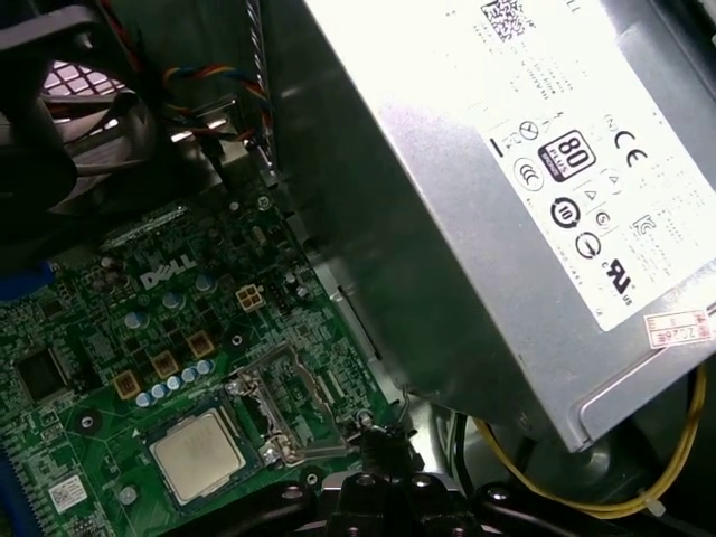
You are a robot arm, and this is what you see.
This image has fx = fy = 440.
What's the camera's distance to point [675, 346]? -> 9.1 centimetres
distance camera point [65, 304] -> 20.8 centimetres
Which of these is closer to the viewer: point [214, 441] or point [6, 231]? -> Point [6, 231]
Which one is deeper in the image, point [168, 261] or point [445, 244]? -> Point [168, 261]
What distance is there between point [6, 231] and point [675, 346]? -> 19.6 centimetres
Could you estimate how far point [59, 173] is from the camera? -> 12.7 centimetres
